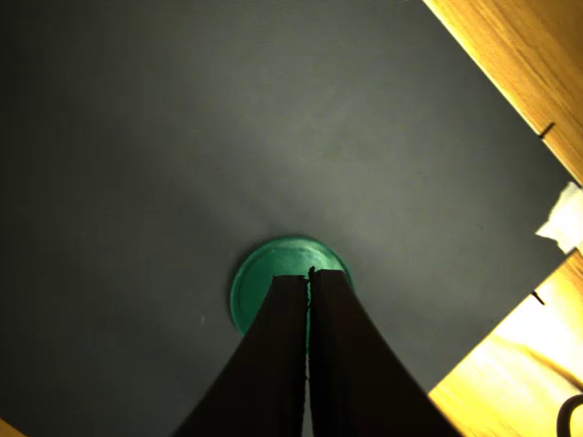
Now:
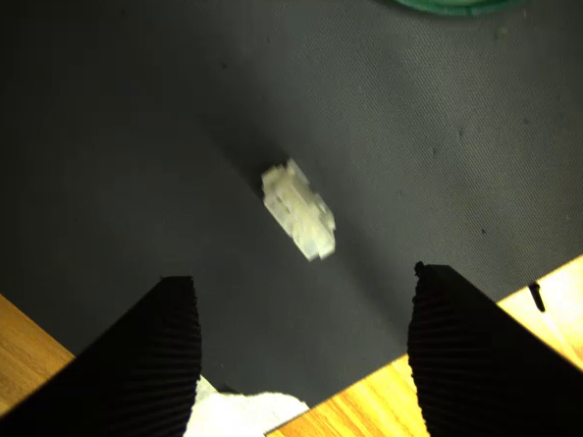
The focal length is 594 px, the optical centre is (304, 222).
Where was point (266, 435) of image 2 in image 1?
out of view
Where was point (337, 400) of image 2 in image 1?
out of view
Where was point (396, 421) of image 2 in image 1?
out of view
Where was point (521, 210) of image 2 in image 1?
out of view
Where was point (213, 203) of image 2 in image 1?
out of view
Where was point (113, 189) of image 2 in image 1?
out of view
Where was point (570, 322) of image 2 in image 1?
out of view
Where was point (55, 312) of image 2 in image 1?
out of view
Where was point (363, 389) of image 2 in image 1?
out of view
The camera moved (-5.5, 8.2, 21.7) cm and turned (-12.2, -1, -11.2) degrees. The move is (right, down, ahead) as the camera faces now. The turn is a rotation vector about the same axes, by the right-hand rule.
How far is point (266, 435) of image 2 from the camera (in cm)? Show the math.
Same point in image 1: out of view, so can't triangulate
Estimated depth: about 23.5 cm
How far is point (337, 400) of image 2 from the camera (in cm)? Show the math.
Same point in image 1: out of view, so can't triangulate
Estimated depth: about 23.1 cm
